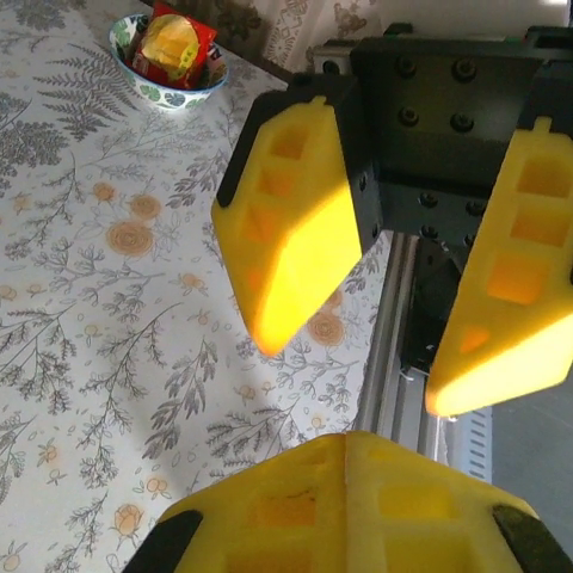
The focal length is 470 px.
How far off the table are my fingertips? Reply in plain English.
The fingertips are 0.293m off the table.
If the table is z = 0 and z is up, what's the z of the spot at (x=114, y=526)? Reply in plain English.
Measured up from the table, the spot at (x=114, y=526) is at 0.000m.
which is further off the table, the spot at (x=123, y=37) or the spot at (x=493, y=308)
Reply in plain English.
Of the spot at (x=123, y=37) and the spot at (x=493, y=308), the spot at (x=493, y=308) is higher.
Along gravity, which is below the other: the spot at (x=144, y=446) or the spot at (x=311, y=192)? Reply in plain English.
The one that's lower is the spot at (x=144, y=446).
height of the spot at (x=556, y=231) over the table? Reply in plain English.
Relative to the table, the height of the spot at (x=556, y=231) is 0.334m.
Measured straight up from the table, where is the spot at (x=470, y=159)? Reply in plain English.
The spot at (x=470, y=159) is 0.311m above the table.
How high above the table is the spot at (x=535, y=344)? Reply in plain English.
The spot at (x=535, y=344) is 0.323m above the table.
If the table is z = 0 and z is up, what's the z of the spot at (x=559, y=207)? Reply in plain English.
The spot at (x=559, y=207) is 0.337m above the table.
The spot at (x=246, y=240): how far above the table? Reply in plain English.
The spot at (x=246, y=240) is 0.291m above the table.
